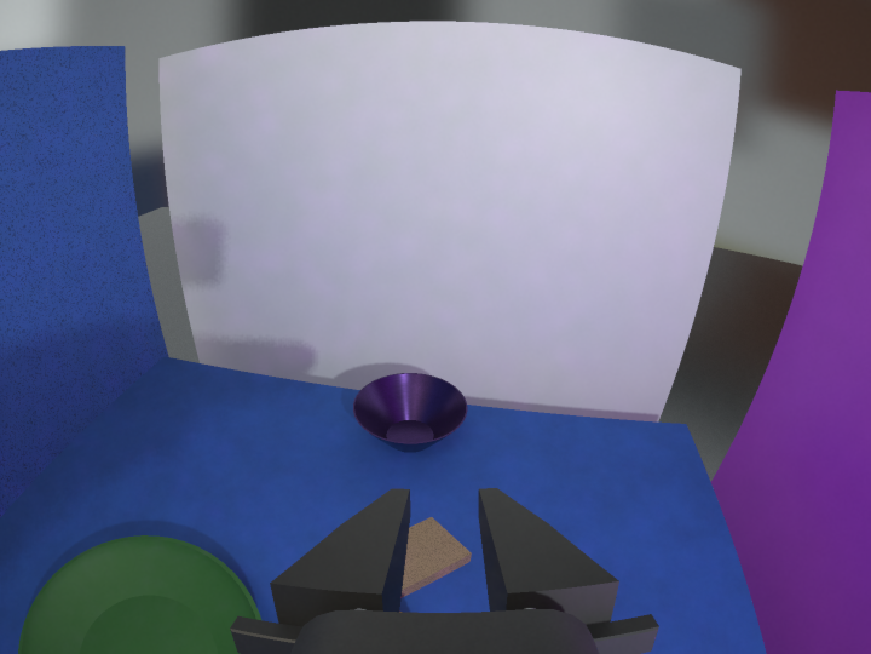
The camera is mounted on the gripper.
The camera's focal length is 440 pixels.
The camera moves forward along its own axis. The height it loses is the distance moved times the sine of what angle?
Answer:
28°
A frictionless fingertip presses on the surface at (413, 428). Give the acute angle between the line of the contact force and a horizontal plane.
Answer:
90°
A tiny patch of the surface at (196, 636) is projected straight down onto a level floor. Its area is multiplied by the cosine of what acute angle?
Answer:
0°
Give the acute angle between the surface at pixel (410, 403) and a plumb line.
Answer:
38°
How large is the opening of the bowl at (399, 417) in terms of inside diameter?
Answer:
0.145 m
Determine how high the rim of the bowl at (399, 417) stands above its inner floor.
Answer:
0.053 m
